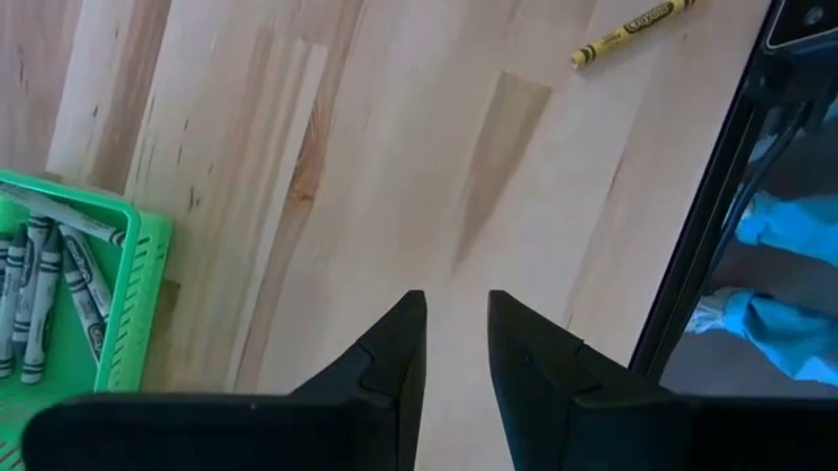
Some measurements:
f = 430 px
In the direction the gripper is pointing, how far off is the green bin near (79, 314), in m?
about 0.109 m
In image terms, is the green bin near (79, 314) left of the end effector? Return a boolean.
true
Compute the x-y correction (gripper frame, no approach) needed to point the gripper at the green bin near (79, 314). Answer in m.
0.203 m to the left, then 0.065 m down
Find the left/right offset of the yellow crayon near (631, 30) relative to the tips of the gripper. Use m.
0.104 m to the right
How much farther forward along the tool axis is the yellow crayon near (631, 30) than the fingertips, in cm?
about 15.9 cm
